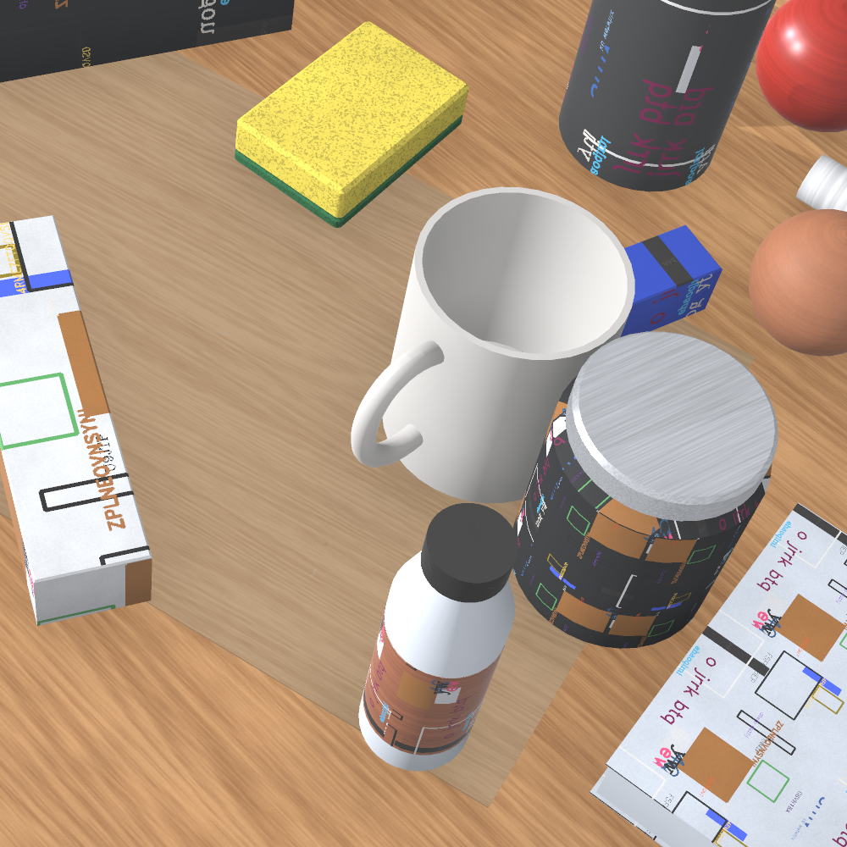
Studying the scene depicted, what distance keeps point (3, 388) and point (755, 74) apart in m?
0.444

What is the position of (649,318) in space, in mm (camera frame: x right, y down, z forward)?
(103, -48, 766)

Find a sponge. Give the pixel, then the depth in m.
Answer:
(351,123), 0.791 m

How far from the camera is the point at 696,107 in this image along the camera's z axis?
30.69 inches

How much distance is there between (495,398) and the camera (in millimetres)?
651

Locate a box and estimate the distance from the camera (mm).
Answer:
(61,440), 658 mm

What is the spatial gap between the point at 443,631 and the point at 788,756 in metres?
0.162

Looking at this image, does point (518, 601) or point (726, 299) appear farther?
point (726, 299)

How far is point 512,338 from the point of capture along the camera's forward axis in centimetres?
75.2

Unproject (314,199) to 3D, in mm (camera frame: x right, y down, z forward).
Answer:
(-50, -104, 782)

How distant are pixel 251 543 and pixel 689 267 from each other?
0.239 meters

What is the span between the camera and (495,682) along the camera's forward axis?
664 millimetres

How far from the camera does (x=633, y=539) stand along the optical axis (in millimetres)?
609

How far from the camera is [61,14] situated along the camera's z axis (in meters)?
0.791

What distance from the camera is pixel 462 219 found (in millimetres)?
681

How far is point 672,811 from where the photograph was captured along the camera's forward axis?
61.4 centimetres

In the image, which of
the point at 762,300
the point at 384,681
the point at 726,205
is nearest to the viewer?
the point at 384,681

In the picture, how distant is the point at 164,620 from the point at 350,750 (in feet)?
0.294

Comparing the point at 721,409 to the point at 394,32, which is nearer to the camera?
the point at 721,409
